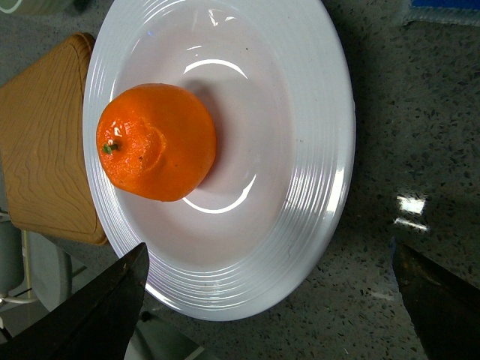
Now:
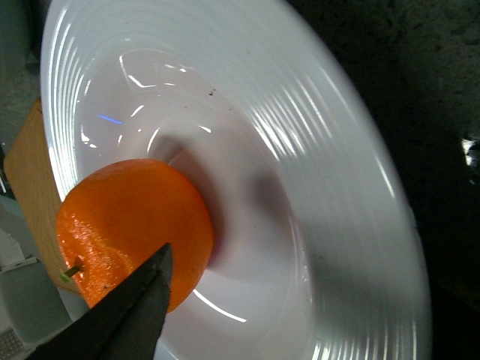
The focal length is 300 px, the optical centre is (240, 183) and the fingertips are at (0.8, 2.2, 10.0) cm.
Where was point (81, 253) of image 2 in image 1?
[124, 134]
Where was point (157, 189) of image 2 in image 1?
[191, 106]
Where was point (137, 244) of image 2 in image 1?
[173, 132]
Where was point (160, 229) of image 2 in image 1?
[188, 130]
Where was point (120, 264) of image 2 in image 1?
[157, 142]
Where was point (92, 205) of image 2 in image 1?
[146, 99]
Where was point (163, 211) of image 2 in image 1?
[192, 121]
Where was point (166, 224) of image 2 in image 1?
[193, 129]
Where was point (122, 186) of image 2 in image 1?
[168, 94]
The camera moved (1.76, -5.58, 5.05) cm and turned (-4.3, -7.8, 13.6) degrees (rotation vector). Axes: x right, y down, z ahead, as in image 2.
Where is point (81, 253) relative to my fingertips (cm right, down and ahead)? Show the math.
Match in image 1: (124, 134)
Lens distortion: small
Corrected for the turn = (124, 134) rotated by (4.3, 7.8, -13.6) degrees = (157, 137)
Disparity in y = 137 - 253 = -116 px
Pixels from centre = 137 - 183 = -46 px
Depth = (focal length · move down - pixels from centre · move ahead) / disparity = (300 · (-5.58) - (-46) · 5.05) / (-116) = (-1674 - (-232.3)) / (-116) = -1441.7 / (-116) = 12.4 cm
Right of the camera = (x - centre x) · depth / focal length = (81 - 240) · 12.4 / 300 = -6.6 cm
Down from the camera = (y - centre y) · depth / focal length = (253 - 183) · 12.4 / 300 = 2.9 cm
Offset = (right, down, depth) - fingertips = (-6.6, 2.9, 12.4) - (0.8, 2.2, 10.0) = (-7.4, 0.7, 2.4) cm
If I closed now, would that point be between the fingertips? no
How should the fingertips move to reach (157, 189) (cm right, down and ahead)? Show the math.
Match in image 1: (191, 106)
Lens distortion: small
Corrected for the turn = (191, 106) rotated by (4.3, 7.8, -13.6) degrees = (212, 92)
Disparity in y = 92 - 189 = -97 px
Pixels from centre = 92 - 183 = -91 px
Depth = (focal length · move down - pixels from centre · move ahead) / disparity = (300 · (-5.58) - (-91) · 5.05) / (-97) = (-1674 - (-459.55)) / (-97) = -1214.45 / (-97) = 12.5 cm
Right of the camera = (x - centre x) · depth / focal length = (157 - 240) · 12.5 / 300 = -3.5 cm
Down from the camera = (y - centre y) · depth / focal length = (189 - 183) · 12.5 / 300 = 0.2 cm
Offset = (right, down, depth) - fingertips = (-3.5, 0.2, 12.5) - (0.8, 2.2, 10.0) = (-4.3, -2.0, 2.5) cm
If I closed now, would that point be between the fingertips? no
